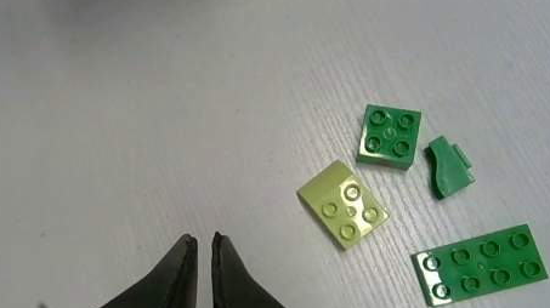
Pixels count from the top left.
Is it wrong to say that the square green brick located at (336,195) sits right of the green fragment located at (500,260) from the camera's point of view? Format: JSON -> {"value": "yes"}
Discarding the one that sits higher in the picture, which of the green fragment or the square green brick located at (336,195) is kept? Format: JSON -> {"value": "the green fragment"}
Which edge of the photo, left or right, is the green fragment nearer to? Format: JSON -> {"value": "right"}
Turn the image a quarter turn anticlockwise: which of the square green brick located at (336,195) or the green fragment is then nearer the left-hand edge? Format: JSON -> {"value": "the square green brick"}
